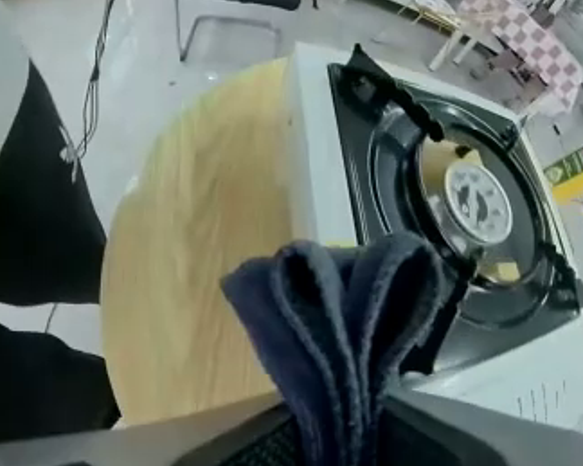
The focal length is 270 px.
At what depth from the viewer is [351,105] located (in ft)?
0.557

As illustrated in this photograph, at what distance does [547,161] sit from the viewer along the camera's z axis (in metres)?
1.790

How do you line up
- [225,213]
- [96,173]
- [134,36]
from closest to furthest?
[225,213] → [96,173] → [134,36]

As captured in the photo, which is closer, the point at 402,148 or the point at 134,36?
the point at 402,148

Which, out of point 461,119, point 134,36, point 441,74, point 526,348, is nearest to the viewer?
point 526,348

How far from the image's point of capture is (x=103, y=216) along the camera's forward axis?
903mm

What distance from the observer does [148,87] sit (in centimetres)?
112.9

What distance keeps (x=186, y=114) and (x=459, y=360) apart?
27.9cm

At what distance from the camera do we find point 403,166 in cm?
15.5

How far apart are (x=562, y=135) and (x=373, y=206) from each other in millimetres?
3885

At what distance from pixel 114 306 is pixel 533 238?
0.281 meters

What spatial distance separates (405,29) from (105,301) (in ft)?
8.856

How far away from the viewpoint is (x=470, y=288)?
114 millimetres

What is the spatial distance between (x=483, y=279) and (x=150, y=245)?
0.708ft

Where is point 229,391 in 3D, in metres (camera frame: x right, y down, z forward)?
(-0.046, 0.107, 0.170)

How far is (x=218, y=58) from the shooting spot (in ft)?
4.183

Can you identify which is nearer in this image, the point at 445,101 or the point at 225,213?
the point at 445,101

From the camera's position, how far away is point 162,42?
1.250m

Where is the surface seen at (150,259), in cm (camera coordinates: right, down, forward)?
(-10.2, 1.8, 18.9)

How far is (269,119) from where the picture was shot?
9.96 inches

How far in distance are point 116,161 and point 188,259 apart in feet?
3.406

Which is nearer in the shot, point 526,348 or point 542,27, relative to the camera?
point 526,348

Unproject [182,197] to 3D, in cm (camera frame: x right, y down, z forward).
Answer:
(-8.5, -2.8, 21.0)
